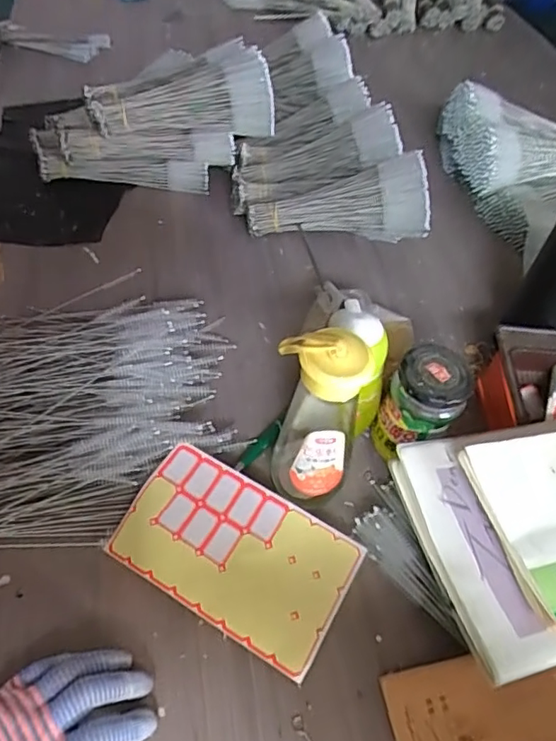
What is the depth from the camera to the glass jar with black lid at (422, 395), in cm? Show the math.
Edge pixels: (453, 350), (385, 460)
Real size across the view ≈ 12.3 cm
Size in pixels = √((453 - 385)² + (460 - 350)²) = 129 px
Focal length ≈ 550 px
Depth = focal length · real size / size in pixels = 550 · 12.3 / 129 = 52.4 cm
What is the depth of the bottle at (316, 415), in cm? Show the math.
Edge pixels: (328, 327), (317, 502)
Real size across the view ≈ 14.7 cm
Size in pixels = √((328 - 317)² + (502 - 327)²) = 175 px
Depth = focal length · real size / size in pixels = 550 · 14.7 / 175 = 46.2 cm
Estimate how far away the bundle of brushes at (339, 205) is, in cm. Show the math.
Edge pixels: (248, 228), (428, 192)
Real size across the view ≈ 24.3 cm
Size in pixels = √((428 - 248)² + (228 - 192)²) = 184 px
Depth = focal length · real size / size in pixels = 550 · 24.3 / 184 = 72.6 cm
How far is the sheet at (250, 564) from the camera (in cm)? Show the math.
Edge pixels: (136, 495), (334, 618)
Real size across the view ≈ 20.4 cm
Size in pixels = √((334 - 136)² + (618 - 495)²) = 233 px
Depth = focal length · real size / size in pixels = 550 · 20.4 / 233 = 48.2 cm
